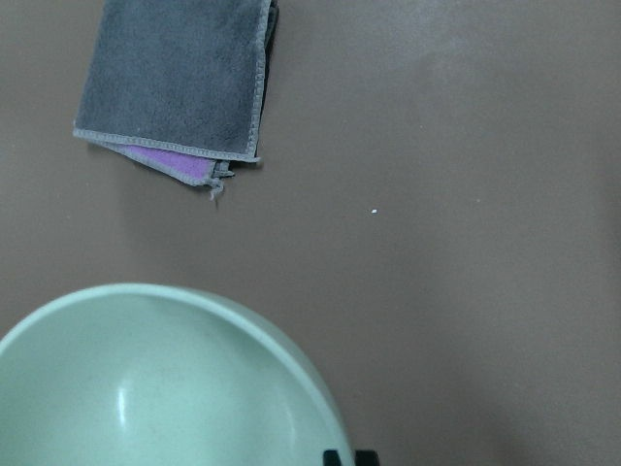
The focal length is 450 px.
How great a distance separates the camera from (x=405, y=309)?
0.926 feet

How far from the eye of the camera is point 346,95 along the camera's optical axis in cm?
28.5

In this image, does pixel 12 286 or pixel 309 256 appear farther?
pixel 12 286

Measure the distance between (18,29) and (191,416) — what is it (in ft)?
1.039

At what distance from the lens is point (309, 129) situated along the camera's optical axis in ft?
0.954

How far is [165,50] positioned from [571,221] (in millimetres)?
278

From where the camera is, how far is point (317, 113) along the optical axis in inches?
11.38

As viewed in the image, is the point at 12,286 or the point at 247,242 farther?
the point at 12,286

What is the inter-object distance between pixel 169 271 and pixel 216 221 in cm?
5.1

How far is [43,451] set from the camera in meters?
0.194

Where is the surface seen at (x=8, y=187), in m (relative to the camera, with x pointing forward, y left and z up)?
(0.344, 0.233, 0.034)

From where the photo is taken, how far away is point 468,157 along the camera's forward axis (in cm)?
27.0

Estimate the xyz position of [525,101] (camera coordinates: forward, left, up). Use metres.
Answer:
(0.262, -0.125, 0.076)

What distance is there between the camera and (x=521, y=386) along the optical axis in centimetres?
26.9

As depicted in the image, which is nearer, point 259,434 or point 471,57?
point 259,434

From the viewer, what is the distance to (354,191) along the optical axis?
286mm

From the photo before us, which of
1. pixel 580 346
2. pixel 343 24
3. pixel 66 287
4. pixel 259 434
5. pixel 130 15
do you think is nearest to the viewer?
pixel 259 434

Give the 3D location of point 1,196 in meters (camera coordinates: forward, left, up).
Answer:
(0.346, 0.240, 0.027)

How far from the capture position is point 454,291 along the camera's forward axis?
0.275 metres

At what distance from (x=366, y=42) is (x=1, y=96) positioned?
279 mm

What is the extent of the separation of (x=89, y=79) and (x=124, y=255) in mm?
125

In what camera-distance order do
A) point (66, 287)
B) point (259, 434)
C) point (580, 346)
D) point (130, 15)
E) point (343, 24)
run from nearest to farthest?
point (259, 434) → point (580, 346) → point (343, 24) → point (130, 15) → point (66, 287)

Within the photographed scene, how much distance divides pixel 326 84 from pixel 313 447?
0.209 metres
